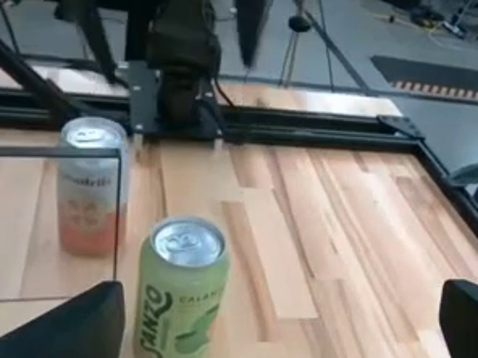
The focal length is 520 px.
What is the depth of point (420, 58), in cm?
374.0
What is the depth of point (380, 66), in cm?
345.0
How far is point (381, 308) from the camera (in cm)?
53.0
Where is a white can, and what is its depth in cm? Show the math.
Pixel: (91, 200)
Endpoints: (88, 253), (97, 118)
Span in the image = sqrt((97 - 88)^2 + (253 - 118)^2) = 135 px
Actual span: about 12.7 cm
Depth = focal length * actual span / span in the image = 520 * 12.7 / 135 = 48.9 cm
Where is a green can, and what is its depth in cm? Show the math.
Pixel: (184, 255)
Endpoints: (139, 291), (220, 297)
Span in the image = sqrt((220 - 139)^2 + (297 - 291)^2) = 81 px
Actual span: about 5.9 cm
Depth = focal length * actual span / span in the image = 520 * 5.9 / 81 = 37.9 cm
